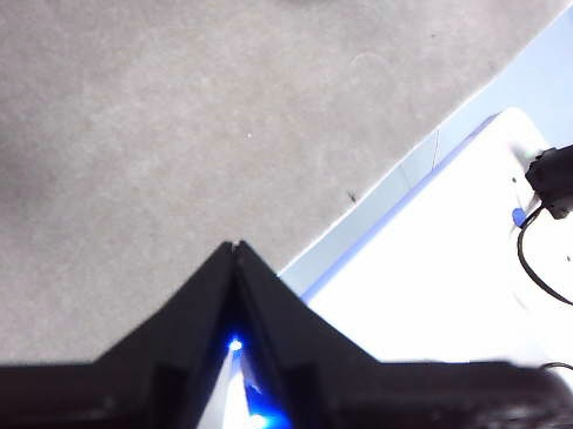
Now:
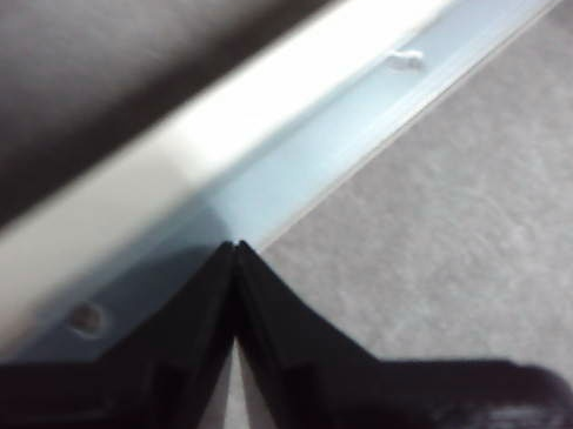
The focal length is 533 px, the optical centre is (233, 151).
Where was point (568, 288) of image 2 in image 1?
[239, 116]
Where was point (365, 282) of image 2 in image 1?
[101, 82]
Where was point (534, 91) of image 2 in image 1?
[229, 11]
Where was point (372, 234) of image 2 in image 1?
[110, 59]
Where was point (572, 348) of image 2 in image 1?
[237, 148]
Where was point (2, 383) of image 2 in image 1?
on the gripper
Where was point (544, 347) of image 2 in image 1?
[217, 142]
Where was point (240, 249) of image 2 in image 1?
on the gripper
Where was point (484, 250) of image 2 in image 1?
[183, 84]
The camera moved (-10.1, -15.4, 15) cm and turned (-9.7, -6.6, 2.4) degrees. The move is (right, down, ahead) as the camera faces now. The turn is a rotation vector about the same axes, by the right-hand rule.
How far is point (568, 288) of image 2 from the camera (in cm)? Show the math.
Same point in image 1: (239, 116)
Lens distortion: small
Corrected for the turn = (239, 116) rotated by (9.7, 6.6, -2.4) degrees = (298, 21)
Disparity in x = 298 - 568 = -270 px
Pixels from centre = 298 - 233 = 65 px
Depth = (focal length × move right - pixels from centre × move ahead) / disparity = (533 × (-10.1) - 65 × 15) / (-270) = (-5383.3 - 975) / (-270) = -6358.3 / (-270) = 23.5 cm
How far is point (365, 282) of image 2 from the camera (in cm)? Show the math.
Same point in image 1: (101, 82)
Lens distortion: small
Corrected for the turn = (101, 82) rotated by (9.7, 6.6, -2.4) degrees = (157, -6)
Disparity in y = -6 - 282 = -288 px
Pixels from centre = -6 - 151 = -157 px
Depth = (focal length × move down - pixels from centre × move ahead) / disparity = (533 × (-15.4) - (-157) × 15) / (-288) = (-8208.2 - (-2355)) / (-288) = -5853.2 / (-288) = 20.3 cm
